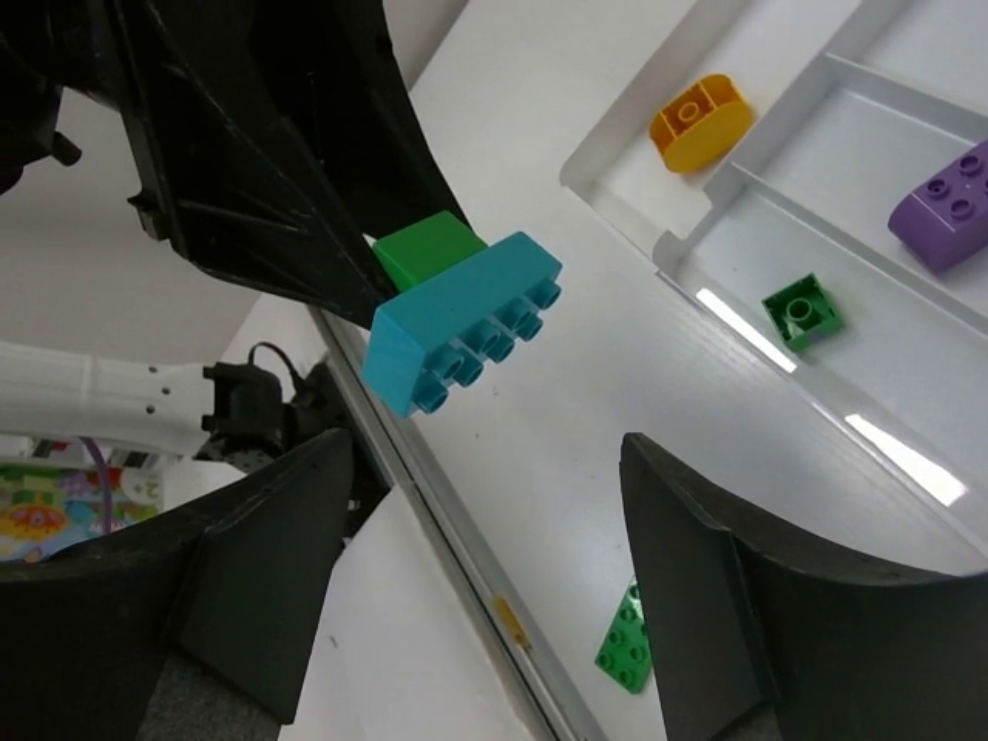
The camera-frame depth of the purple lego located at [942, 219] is 0.290 m.
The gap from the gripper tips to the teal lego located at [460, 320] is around 0.035 m.
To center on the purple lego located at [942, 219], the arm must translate right.
